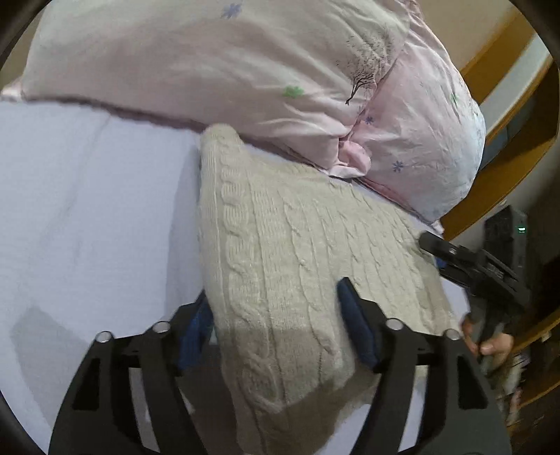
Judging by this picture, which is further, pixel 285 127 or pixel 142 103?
pixel 285 127

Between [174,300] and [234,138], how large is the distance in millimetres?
127

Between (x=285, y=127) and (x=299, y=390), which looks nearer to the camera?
(x=299, y=390)

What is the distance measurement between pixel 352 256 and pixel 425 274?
0.103 meters

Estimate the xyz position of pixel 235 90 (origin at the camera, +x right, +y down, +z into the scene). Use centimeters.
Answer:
(-4.3, -13.7, 17.9)

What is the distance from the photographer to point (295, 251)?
0.114 meters

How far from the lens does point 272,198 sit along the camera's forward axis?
132mm

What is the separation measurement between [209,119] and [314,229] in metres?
0.164

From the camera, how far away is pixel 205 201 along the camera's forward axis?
0.114 meters

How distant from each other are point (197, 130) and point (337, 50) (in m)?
0.186

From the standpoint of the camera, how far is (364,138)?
30.9cm

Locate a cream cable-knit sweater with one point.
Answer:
(298,252)

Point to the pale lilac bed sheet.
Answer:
(88, 217)

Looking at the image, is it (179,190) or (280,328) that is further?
(179,190)

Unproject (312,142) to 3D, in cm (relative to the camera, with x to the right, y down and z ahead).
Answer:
(4.2, -10.7, 25.4)

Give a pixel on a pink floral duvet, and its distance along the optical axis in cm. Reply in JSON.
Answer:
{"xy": [245, 70], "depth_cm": 16.6}

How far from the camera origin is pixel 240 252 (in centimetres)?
10.0

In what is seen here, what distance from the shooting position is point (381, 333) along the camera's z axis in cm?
7.3

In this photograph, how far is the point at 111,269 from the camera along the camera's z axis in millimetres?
98

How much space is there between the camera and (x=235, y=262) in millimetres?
96
